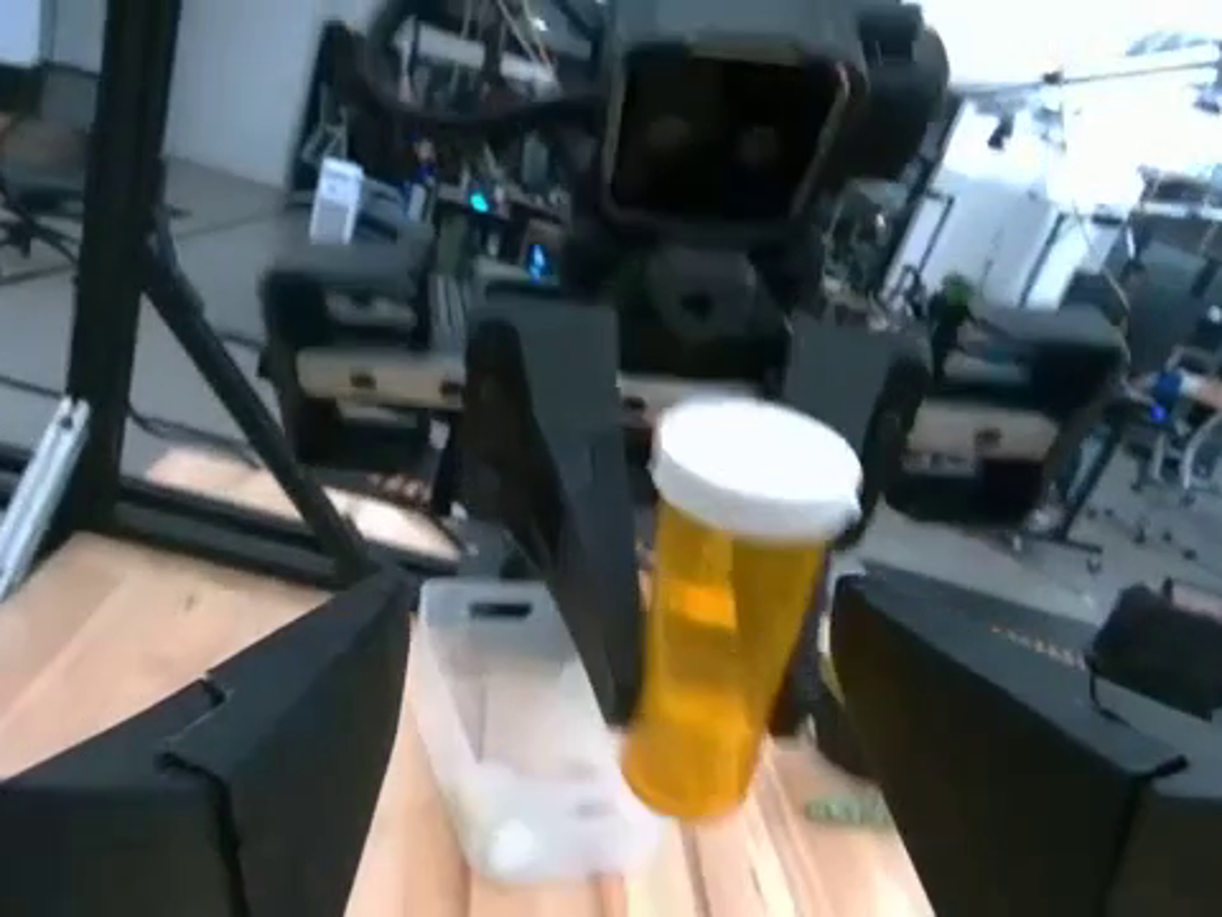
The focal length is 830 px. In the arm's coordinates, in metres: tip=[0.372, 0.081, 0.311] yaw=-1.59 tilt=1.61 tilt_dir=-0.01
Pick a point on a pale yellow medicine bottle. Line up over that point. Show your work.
Pale yellow medicine bottle: at (754, 469)
Spot straight below the gripper: (634, 603)
Error right in the image ~ 0.009 m
Error up in the image ~ 0.001 m
Image right, in the arm's axes = (cos(yaw), sin(yaw)) = (cos(-1.59), sin(-1.59)) = (-0.019, -1.000)
Image up, in the arm's axes = (-sin(yaw), cos(yaw)) = (1.000, -0.019)
Move = error right * image right + error up * image up = 0.009 * (-0.019, -1.000) + 0.001 * (1.000, -0.019) = (0.001, -0.009) m
New position = tip + move = (0.372, 0.081) + (0.001, -0.009) = (0.373, 0.072) m
Length of the move = sqrt(0.001**2 + (-0.009)**2) = 0.009 m
Lined up before the move (within 0.02 m)? 0.009 < 0.02, so yes
